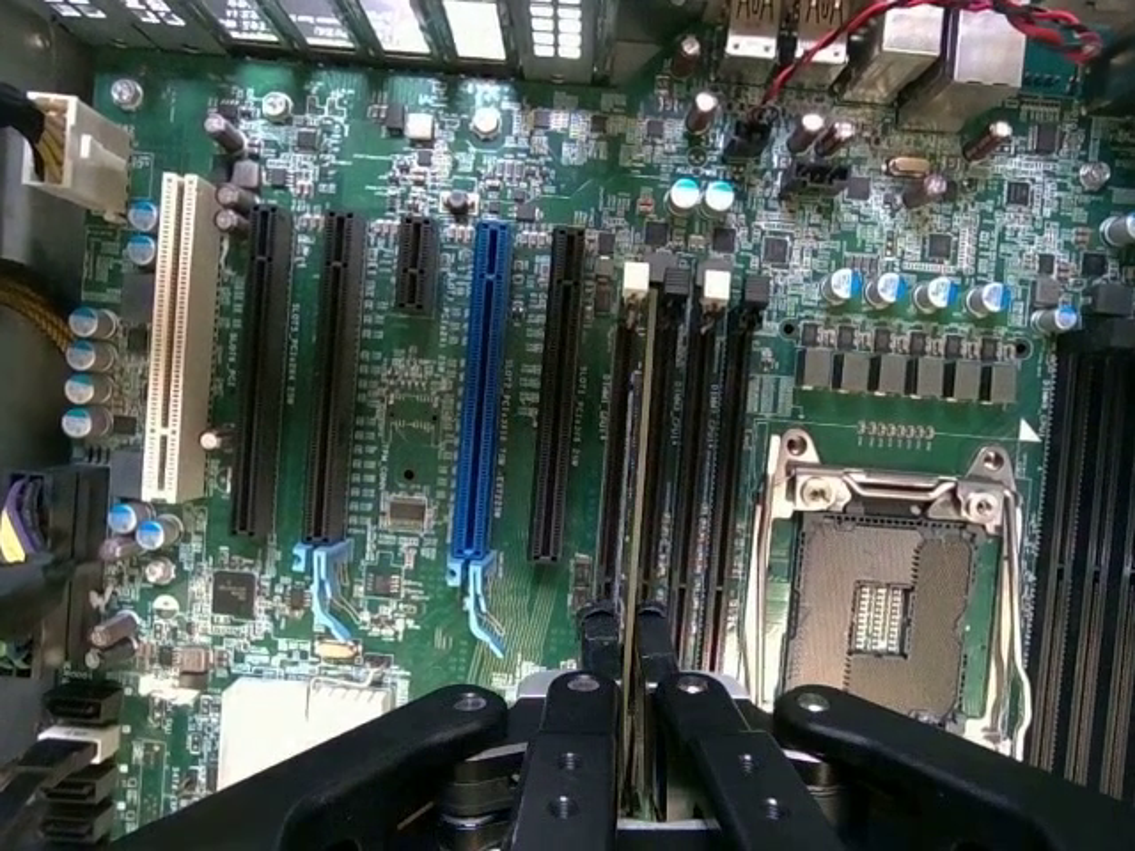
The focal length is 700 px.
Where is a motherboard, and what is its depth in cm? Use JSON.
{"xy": [538, 350], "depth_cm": 19.4}
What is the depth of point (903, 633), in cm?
19.5
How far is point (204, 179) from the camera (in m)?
0.192
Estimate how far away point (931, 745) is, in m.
0.091
